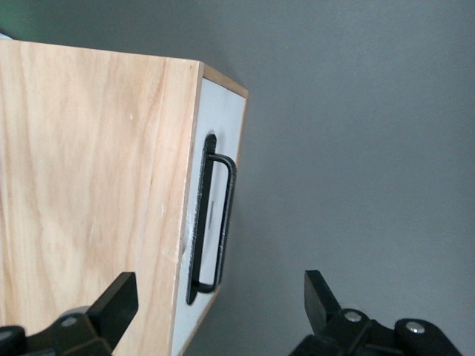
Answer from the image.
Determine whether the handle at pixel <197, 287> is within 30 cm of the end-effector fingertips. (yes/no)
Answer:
yes
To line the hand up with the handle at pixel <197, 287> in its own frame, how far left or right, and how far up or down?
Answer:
4.1 cm to the left / 7.9 cm down
